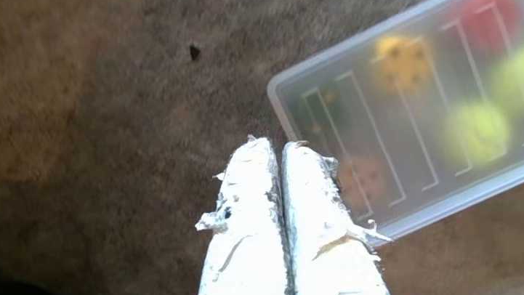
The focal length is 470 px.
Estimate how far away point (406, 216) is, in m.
0.443
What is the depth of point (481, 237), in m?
0.519
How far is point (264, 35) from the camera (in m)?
0.470
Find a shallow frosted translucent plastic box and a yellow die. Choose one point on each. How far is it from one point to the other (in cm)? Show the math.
Shallow frosted translucent plastic box: at (456, 101), depth ≈ 42.9 cm
Yellow die: at (401, 65), depth ≈ 42.0 cm
Difference in the image plane ≈ 6.2 cm
Depth difference = 42.9 - 42.0 = 0.9 cm
Total distance = √(difference in the image plane² + depth difference²) = √(6.2² + 0.9²) = 6.3 cm
